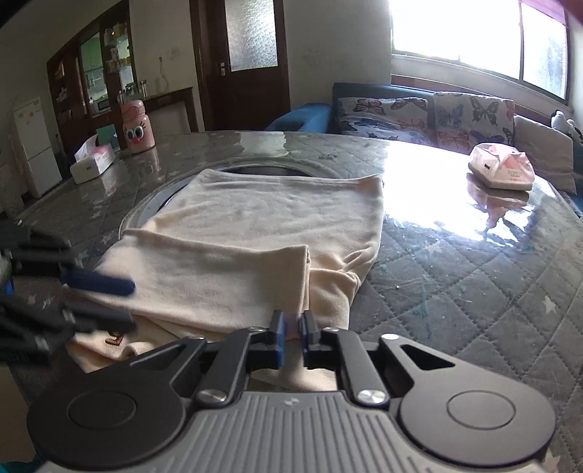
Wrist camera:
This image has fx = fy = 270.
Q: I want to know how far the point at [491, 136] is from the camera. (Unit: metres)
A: About 1.291 m.
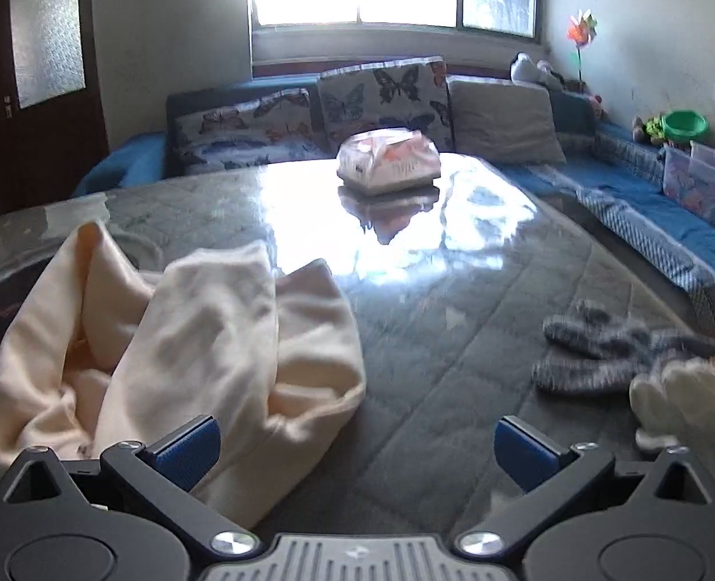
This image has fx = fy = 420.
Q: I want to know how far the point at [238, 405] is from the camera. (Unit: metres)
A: About 0.195 m.
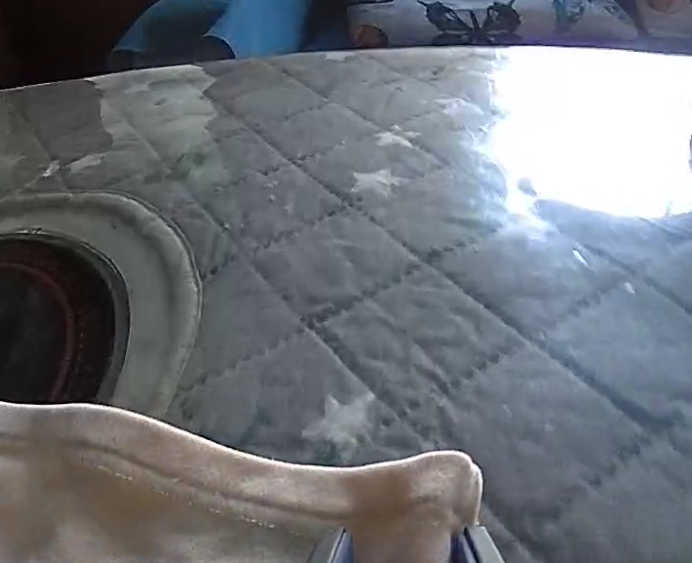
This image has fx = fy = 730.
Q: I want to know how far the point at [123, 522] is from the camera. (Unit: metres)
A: About 0.163 m.
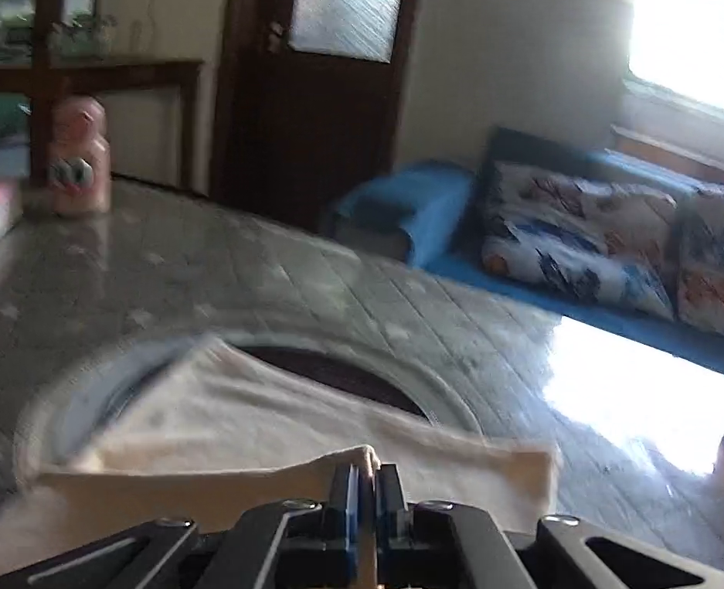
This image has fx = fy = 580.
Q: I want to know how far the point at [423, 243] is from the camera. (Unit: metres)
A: About 1.406 m.
